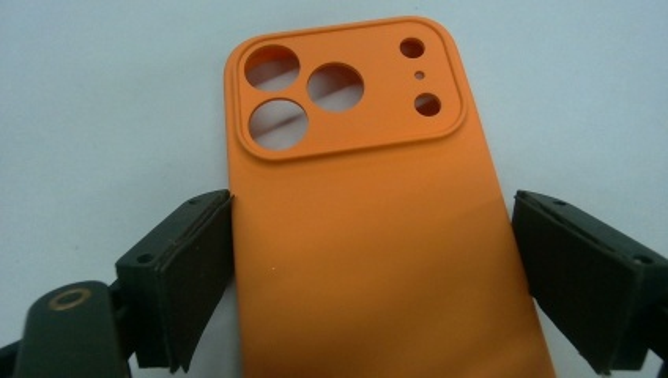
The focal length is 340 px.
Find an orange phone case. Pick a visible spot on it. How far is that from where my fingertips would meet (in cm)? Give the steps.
Where the fingertips would meet: at (363, 211), depth ≈ 11.4 cm
Orange phone case: at (383, 292), depth ≈ 8.2 cm
Ahead = object depth - fingertip depth = 8.2 - 11.4 = -3.2 cm
Right of the fingertips ≈ 0.2 cm
Down from the fingertips ≈ 1.7 cm
Total distance = sqrt(ahead^2 + right^2 + down^2) = sqrt((-3.2)^2 + 0.2^2 + 1.7^2) = 3.6 cm
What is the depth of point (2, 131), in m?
0.115
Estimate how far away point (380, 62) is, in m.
0.091
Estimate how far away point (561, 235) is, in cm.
7.0
